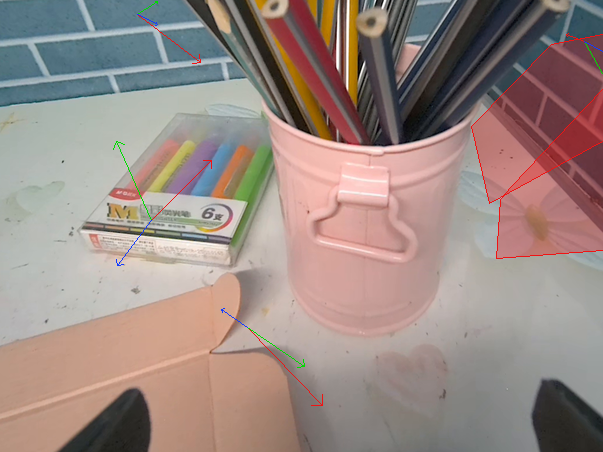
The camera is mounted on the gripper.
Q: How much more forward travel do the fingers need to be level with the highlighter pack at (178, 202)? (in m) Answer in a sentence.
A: Along the gripper's pointing direction, the highlighter pack at (178, 202) lies ahead of the fingertips by 0.171 metres.
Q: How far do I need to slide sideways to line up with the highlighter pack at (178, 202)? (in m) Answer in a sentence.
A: Laterally, the highlighter pack at (178, 202) lies away from the gripper tips by 0.103 metres left.
